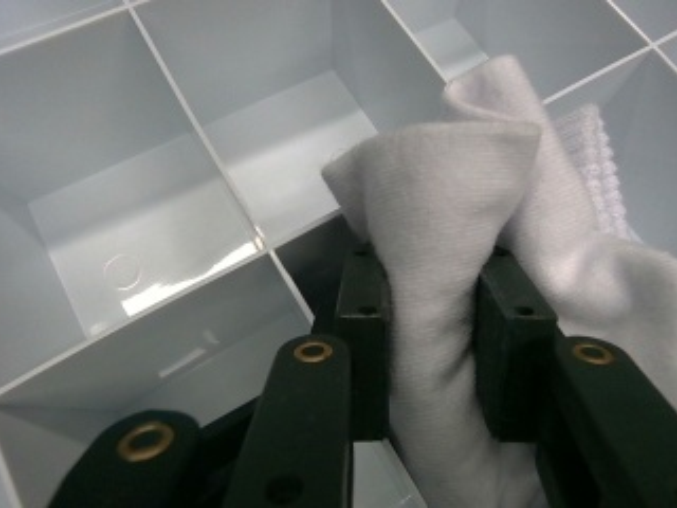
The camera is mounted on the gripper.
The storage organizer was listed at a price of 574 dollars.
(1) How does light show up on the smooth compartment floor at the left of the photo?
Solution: It makes a bright, glossy reflection on the surface.
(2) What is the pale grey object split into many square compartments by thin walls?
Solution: A divided tray
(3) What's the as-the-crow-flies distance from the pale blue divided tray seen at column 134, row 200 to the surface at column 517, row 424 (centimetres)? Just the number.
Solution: 23.4
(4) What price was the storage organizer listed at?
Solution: 574 dollars
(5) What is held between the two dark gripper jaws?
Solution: A pale fabric item
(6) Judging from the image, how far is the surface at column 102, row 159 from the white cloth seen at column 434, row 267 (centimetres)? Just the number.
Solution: 22.4
